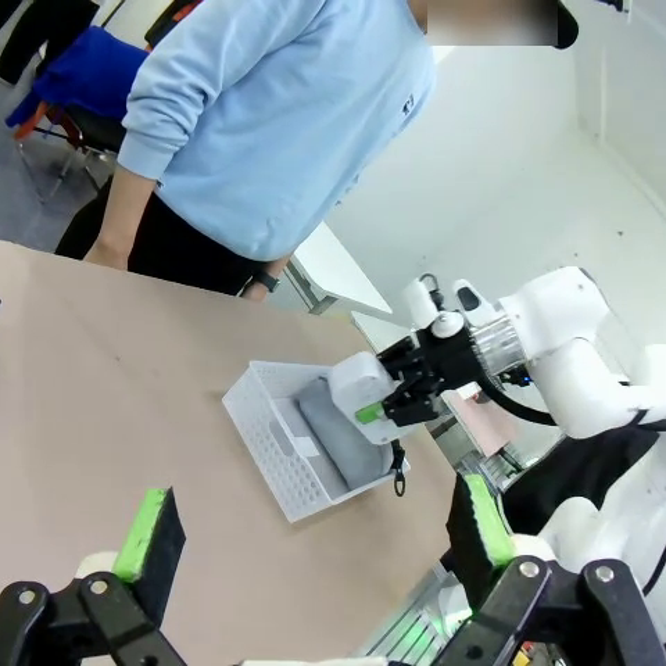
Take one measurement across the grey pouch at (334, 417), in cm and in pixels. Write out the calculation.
True span ≈ 18.1 cm
Opposite edges: (312, 383), (374, 479)
Span in the image = √((374 - 312)² + (479 - 383)²) = 114 px
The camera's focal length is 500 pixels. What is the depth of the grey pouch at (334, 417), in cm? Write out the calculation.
Distance = focal length · true span / span in the image = 500 · 18.1 / 114 = 79.4 cm
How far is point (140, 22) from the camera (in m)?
2.78
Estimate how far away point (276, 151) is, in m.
0.75
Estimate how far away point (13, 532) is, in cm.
34.3
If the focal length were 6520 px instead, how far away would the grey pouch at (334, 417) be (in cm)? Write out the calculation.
Distance = focal length · true span / span in the image = 6520 · 18.1 / 114 = 1035.2 cm
